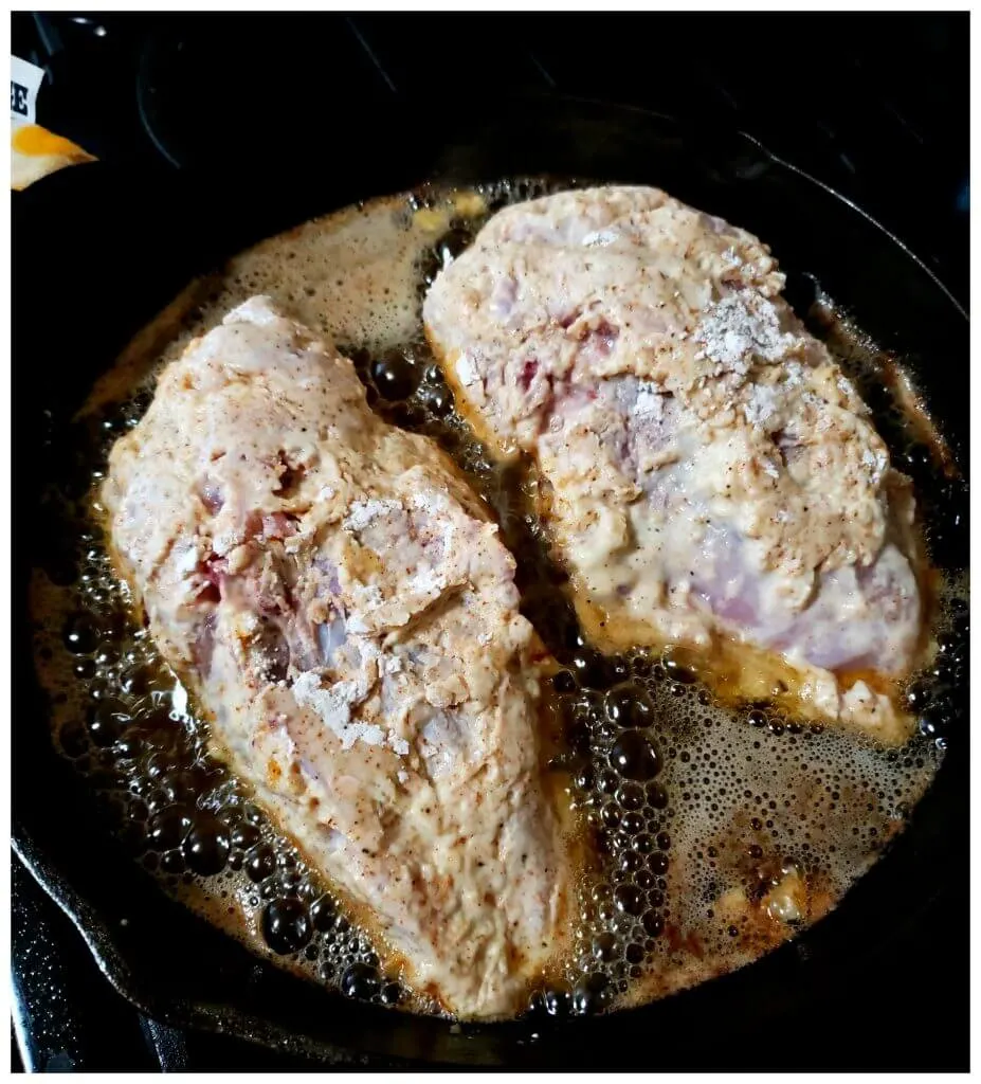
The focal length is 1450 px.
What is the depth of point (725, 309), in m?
0.40
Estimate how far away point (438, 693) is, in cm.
36.1
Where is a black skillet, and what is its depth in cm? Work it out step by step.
Position in the image: (214, 215)
Edge pixels: (239, 163), (721, 1060)
Span in pixels = √((721 − 239)² + (1060 − 163)²) = 1018 px
Real span ≈ 28.8 cm
Distance = focal length × real span ÷ span in pixels = 1450 × 28.8 ÷ 1018 = 41.0 cm
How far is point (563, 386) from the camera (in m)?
0.40
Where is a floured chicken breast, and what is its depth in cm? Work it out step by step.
Position in the image: (352, 649)
Edge pixels: (195, 341), (521, 1001)
Span in pixels = √((521 − 195)² + (1001 − 341)²) = 736 px
Real span ≈ 18.6 cm
Distance = focal length × real span ÷ span in pixels = 1450 × 18.6 ÷ 736 = 36.6 cm
